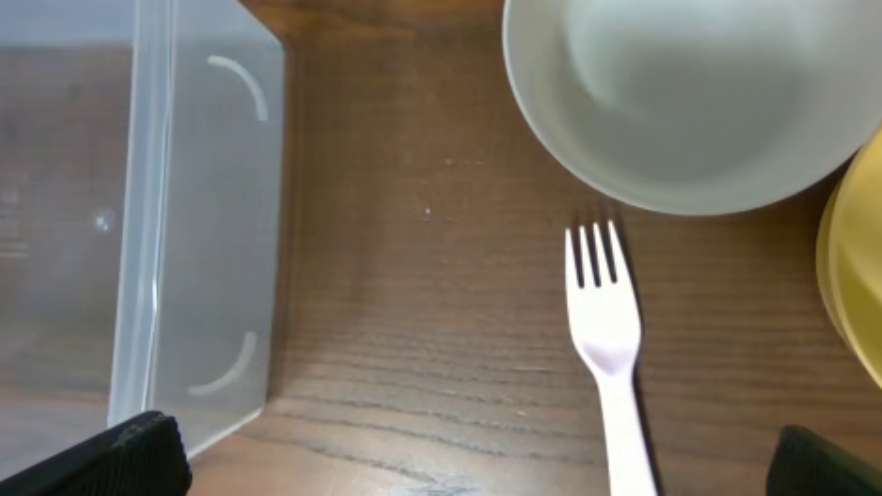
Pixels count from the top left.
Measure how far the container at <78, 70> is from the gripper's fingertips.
27.7 cm
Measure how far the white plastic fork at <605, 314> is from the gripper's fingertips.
14.4 cm
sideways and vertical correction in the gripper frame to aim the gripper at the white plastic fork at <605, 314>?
right by 5.1 cm, then down by 4.7 cm
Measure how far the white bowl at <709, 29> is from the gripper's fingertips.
19.8 cm
